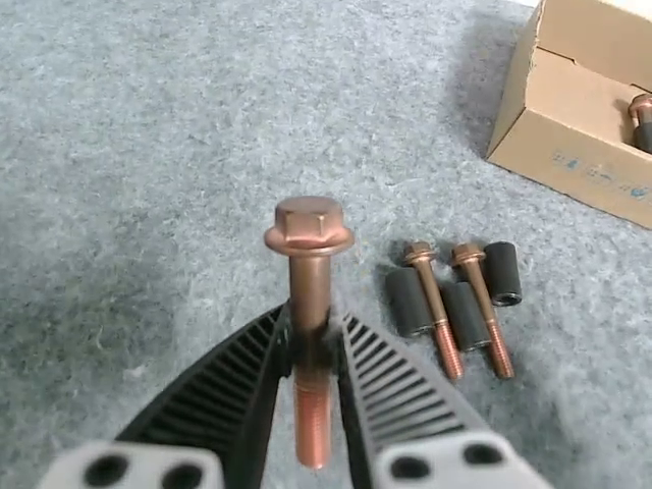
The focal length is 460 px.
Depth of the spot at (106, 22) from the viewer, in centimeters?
31.7 cm

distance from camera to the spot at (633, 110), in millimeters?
351 mm

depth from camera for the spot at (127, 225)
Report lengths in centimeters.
24.2 cm

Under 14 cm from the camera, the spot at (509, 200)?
No

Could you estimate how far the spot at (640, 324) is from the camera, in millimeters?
265 mm

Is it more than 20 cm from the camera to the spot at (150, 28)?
Yes

